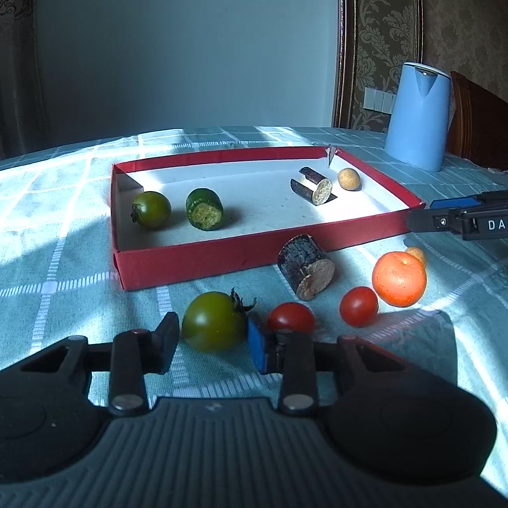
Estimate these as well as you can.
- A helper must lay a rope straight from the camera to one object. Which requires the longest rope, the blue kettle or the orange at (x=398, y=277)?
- the blue kettle
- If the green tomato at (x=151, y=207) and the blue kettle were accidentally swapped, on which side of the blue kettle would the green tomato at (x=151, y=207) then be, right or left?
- right
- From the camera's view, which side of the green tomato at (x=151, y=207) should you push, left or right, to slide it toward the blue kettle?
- left
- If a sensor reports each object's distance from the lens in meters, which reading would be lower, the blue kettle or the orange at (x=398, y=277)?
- the orange
